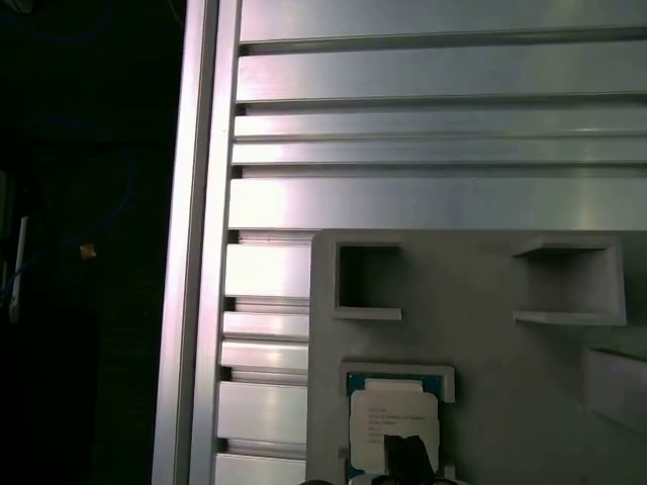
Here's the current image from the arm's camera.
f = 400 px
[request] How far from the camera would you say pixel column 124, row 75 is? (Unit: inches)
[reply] Roughly 45.4 in.
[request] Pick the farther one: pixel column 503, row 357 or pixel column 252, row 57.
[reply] Pixel column 252, row 57.
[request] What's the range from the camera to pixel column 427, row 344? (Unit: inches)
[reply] Roughly 8.2 in.
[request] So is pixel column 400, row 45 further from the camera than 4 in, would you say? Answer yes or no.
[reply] Yes.
